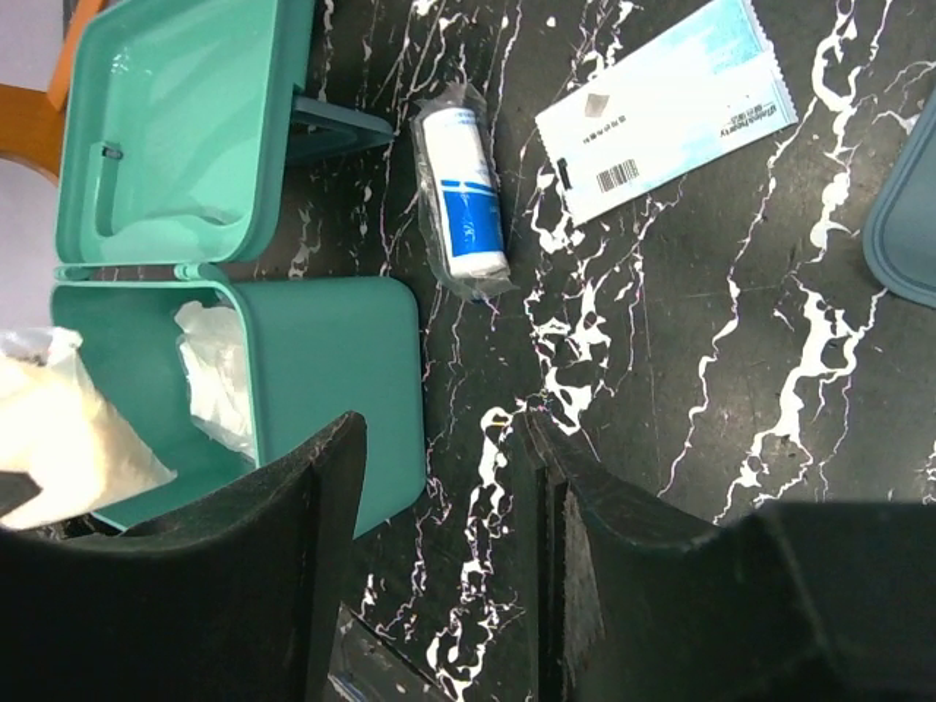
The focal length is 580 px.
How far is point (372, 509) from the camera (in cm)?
32.8
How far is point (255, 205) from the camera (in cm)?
24.8
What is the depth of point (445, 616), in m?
0.382
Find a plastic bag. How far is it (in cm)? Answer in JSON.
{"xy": [459, 211], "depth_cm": 28.8}
